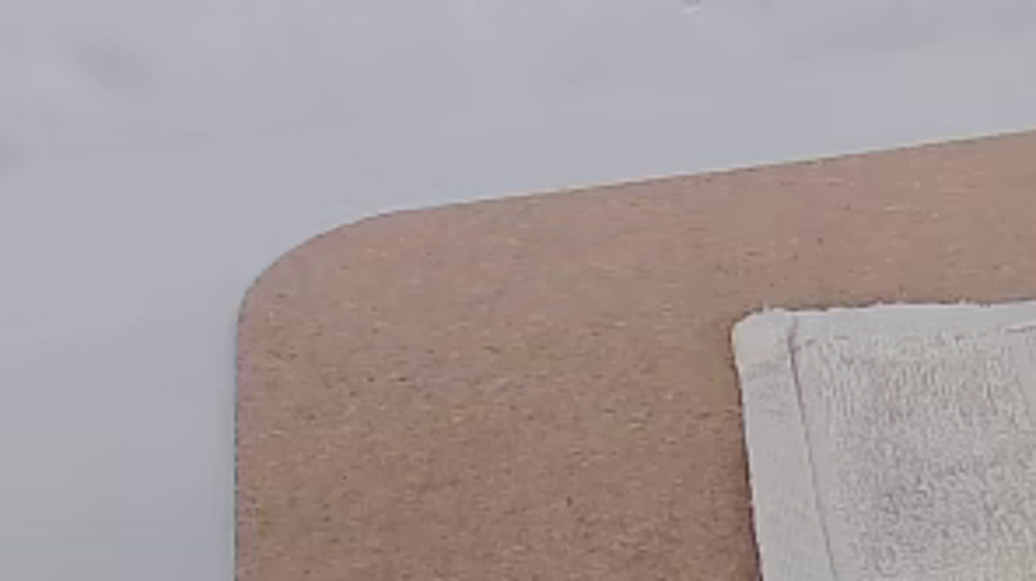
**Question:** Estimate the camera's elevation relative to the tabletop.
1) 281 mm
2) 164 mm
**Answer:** 1)

